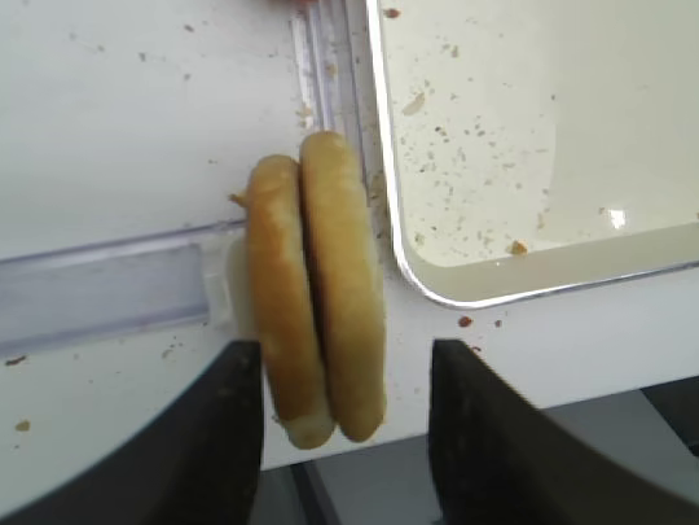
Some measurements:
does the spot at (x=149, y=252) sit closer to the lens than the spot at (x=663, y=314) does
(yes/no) yes
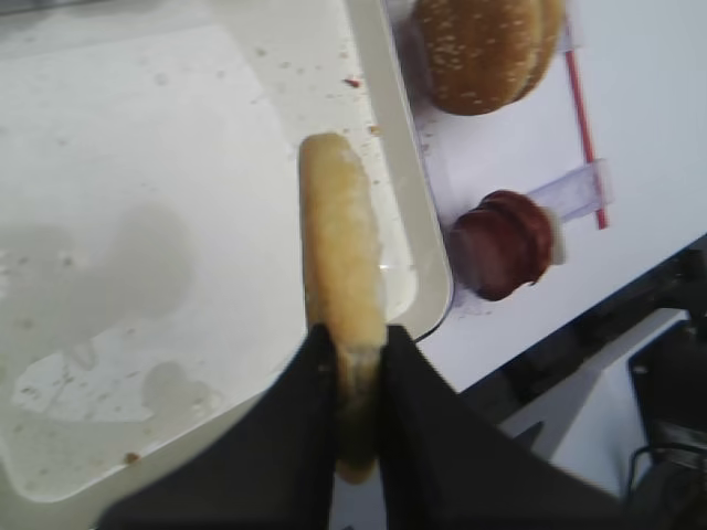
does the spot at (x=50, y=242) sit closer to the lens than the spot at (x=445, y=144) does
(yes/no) yes
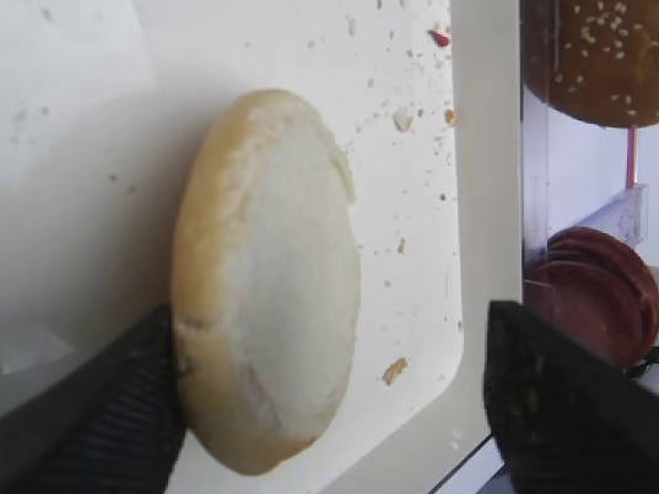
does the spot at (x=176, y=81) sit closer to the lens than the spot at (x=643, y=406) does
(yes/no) no
